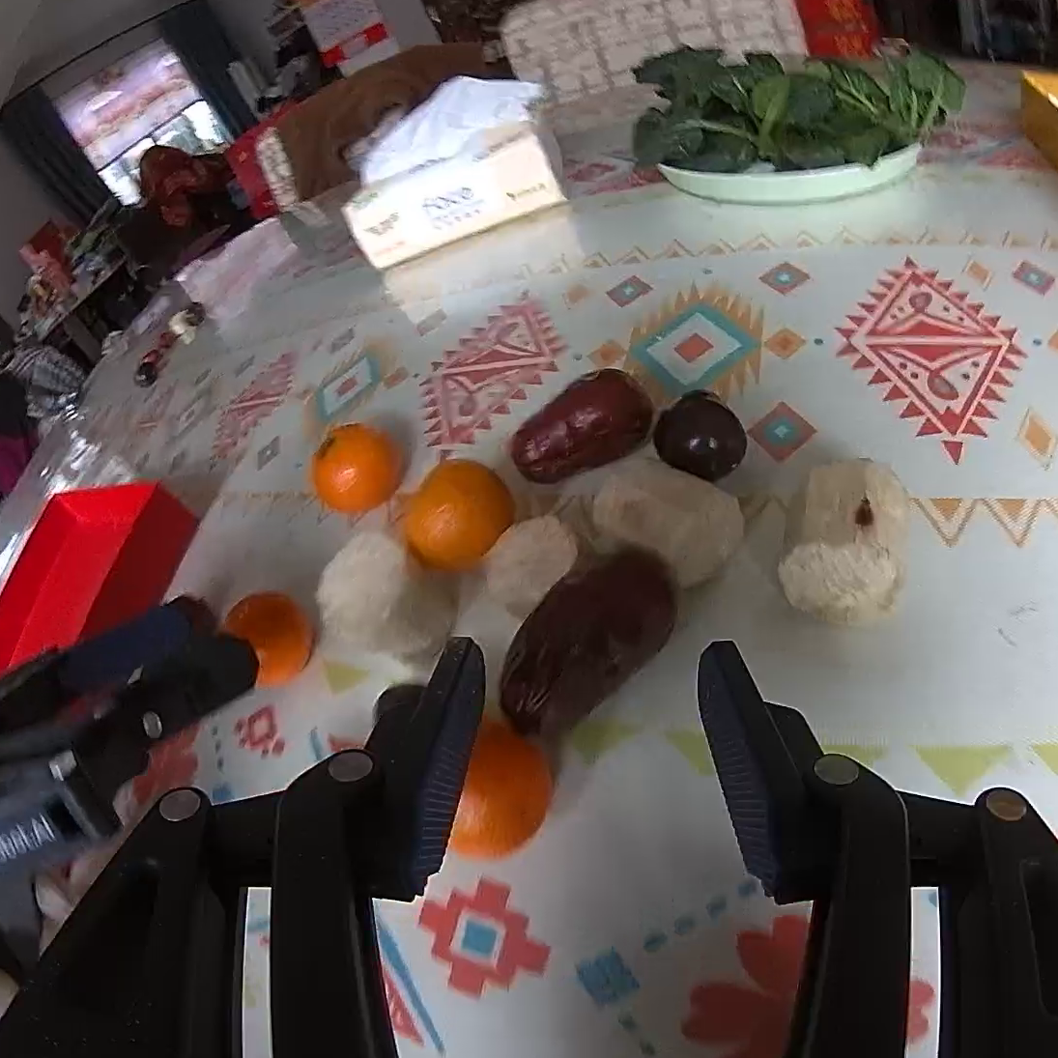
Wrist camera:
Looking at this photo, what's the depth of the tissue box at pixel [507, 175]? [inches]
12.9 inches
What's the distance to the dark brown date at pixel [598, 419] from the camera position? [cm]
18.1 centimeters
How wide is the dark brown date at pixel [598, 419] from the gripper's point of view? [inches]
1.0 inches
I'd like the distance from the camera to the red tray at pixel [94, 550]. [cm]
31.3 centimeters
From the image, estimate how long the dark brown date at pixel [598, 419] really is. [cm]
4.7 centimeters
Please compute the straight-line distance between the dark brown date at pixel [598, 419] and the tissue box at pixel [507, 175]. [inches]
9.3 inches
